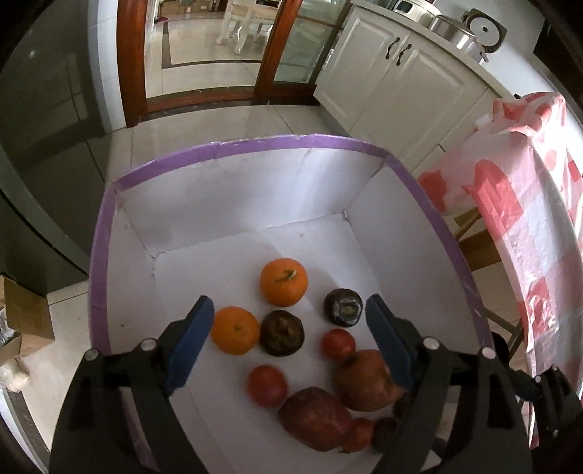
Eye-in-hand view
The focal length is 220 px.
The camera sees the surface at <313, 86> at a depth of 120 centimetres.
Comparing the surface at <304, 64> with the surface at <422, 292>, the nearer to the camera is the surface at <422, 292>.
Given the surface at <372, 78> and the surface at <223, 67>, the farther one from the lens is the surface at <223, 67>.
